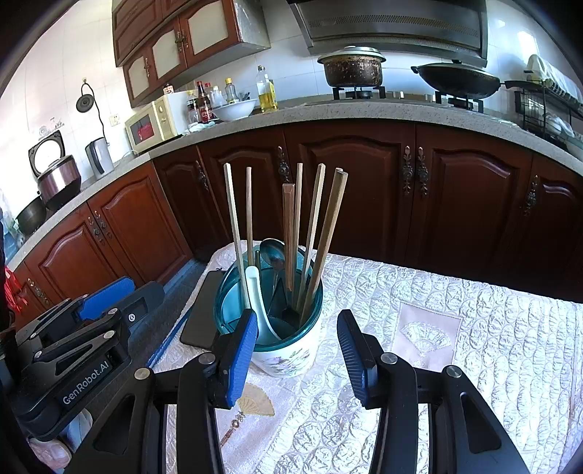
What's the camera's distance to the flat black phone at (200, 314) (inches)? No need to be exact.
15 inches or so.
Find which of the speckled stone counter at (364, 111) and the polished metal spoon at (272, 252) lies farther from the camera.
That would be the speckled stone counter.
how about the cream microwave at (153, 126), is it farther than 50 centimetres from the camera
yes
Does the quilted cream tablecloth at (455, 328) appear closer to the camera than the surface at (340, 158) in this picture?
yes
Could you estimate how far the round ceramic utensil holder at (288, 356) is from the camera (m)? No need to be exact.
I'd estimate 0.21 metres.
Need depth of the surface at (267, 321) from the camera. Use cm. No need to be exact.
About 23 centimetres.
